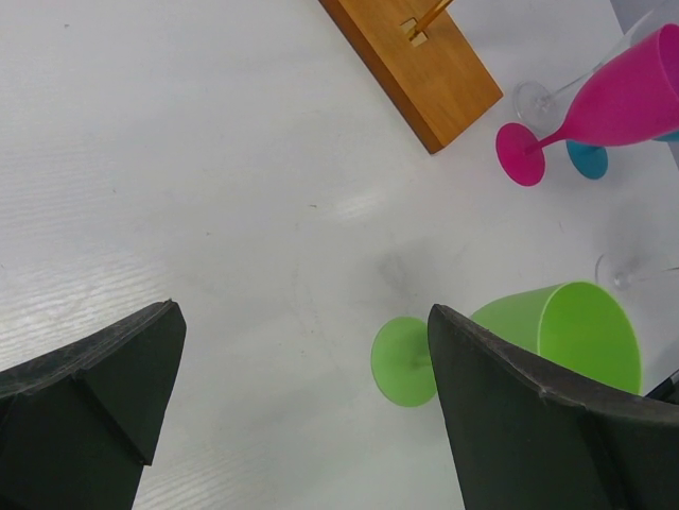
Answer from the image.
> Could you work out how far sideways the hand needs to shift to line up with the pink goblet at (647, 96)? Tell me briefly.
Best guess: 10.5 inches to the right.
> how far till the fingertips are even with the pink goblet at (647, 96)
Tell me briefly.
About 10.0 inches along the axis.
